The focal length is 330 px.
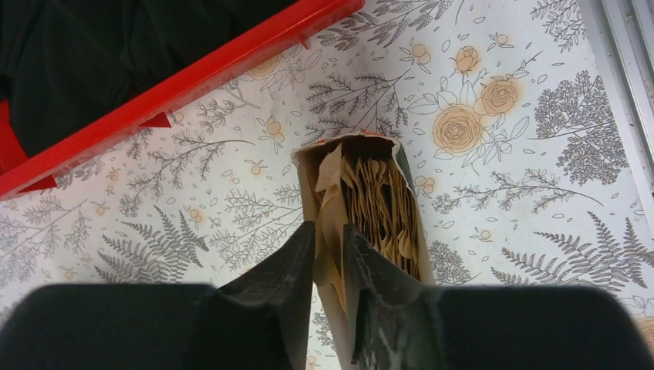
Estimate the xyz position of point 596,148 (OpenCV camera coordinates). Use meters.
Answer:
(0.210, -0.032, 0.260)

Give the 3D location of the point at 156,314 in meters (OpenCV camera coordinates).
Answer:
(-0.017, 0.012, 0.032)

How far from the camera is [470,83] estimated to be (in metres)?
0.268

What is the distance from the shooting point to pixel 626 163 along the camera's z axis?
259 millimetres

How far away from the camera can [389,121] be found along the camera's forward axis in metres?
0.282

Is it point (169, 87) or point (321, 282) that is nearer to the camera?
point (321, 282)

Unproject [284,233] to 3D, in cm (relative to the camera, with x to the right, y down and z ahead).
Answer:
(-4.2, 4.2, 31.2)

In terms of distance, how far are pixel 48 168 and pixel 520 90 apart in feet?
1.218

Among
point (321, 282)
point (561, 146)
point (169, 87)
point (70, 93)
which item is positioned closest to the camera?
point (321, 282)

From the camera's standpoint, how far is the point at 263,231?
0.316 meters

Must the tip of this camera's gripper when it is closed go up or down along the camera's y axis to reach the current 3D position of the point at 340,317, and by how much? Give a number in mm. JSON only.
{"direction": "down", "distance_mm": 48}

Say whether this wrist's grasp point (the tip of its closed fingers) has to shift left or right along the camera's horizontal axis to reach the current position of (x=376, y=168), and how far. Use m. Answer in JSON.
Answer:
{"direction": "right", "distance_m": 0.025}

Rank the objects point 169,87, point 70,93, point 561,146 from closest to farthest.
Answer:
point 169,87 → point 561,146 → point 70,93

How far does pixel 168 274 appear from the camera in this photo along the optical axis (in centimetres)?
34.0

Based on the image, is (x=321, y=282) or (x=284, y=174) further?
(x=284, y=174)

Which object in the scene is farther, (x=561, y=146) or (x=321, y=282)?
(x=561, y=146)

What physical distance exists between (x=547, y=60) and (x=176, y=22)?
0.276 m

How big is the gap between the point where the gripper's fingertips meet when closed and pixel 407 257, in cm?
5.8

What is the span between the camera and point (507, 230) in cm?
28.0

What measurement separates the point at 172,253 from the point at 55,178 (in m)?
0.148

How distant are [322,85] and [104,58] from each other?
180 mm

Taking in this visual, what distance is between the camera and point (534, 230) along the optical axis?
0.907ft

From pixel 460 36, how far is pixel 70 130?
1.159 feet

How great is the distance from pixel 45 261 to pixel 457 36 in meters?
0.471

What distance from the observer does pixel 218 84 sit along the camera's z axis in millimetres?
295

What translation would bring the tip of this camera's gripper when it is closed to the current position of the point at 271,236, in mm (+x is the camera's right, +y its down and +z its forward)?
(-54, 26, 166)

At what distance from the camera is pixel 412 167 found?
28.5cm
